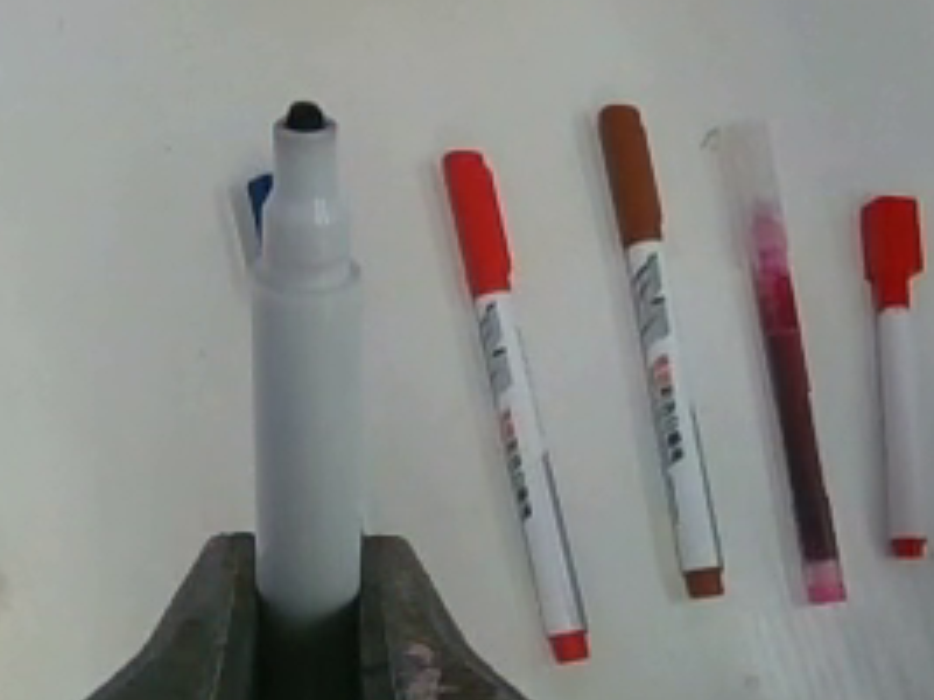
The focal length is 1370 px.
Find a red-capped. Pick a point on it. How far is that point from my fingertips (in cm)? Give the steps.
Where the fingertips would meet: at (311, 566), depth ≈ 14.9 cm
Red-capped: at (470, 183), depth ≈ 37.4 cm
Forward = object depth − fingertip depth = 37.4 − 14.9 = 22.5 cm
Right of the fingertips ≈ 4.0 cm
Down from the fingertips ≈ -7.5 cm
Total distance = √(forward² + right² + down²) = √(22.5² + 4.0² + (-7.5)²) = 24.1 cm
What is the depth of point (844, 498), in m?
0.38
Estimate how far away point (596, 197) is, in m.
0.39
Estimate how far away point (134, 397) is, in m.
0.35
